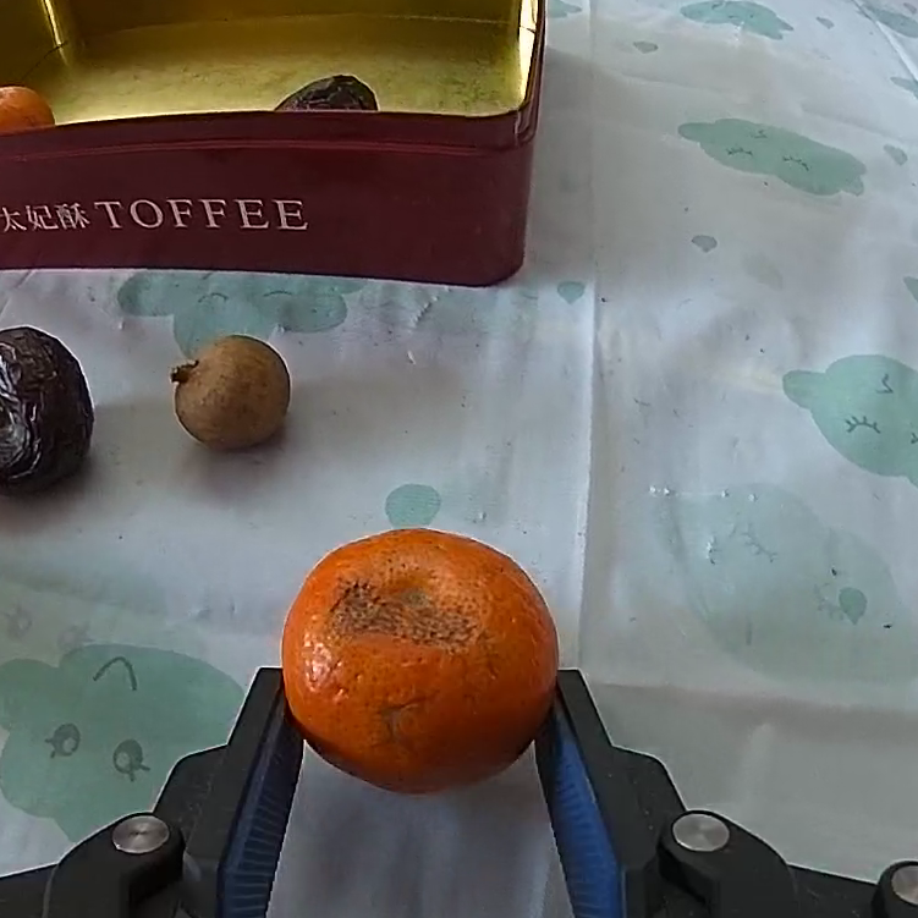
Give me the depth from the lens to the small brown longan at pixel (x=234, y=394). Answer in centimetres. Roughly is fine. Maybe 15 cm.
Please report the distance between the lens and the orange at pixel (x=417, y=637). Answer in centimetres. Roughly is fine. Roughly 10 cm.
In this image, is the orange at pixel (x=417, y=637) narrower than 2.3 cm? nope
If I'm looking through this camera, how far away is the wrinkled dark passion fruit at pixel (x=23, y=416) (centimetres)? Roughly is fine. Somewhere near 15 cm.
